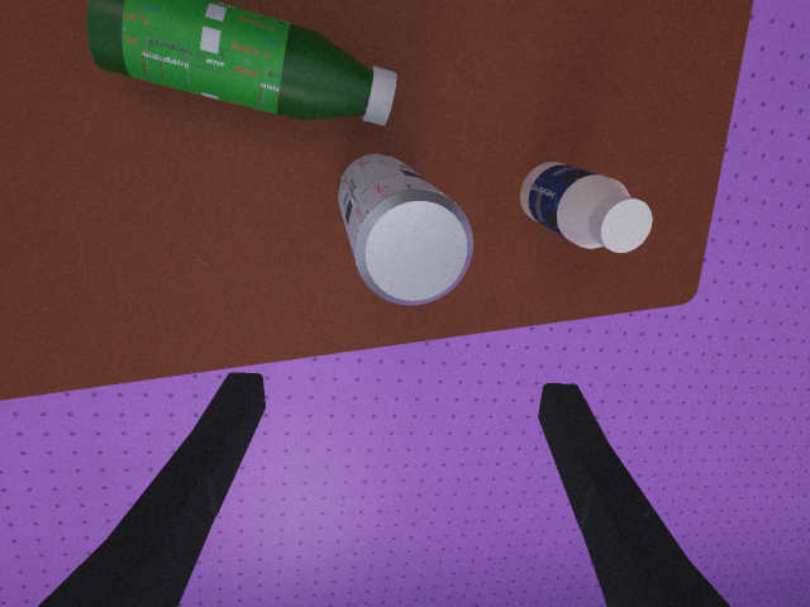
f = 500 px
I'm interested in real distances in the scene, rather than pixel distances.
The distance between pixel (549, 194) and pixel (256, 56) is 186 mm.
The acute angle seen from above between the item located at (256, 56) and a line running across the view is 14 deg.
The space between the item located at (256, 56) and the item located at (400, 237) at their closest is 18 mm.
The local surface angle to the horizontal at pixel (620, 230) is 0 deg.
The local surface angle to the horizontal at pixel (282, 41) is 34 deg.
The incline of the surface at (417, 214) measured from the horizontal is 0 deg.
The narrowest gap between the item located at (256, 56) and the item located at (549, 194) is 110 mm.
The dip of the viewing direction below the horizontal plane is 65 deg.
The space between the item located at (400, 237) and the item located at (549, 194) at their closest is 76 mm.
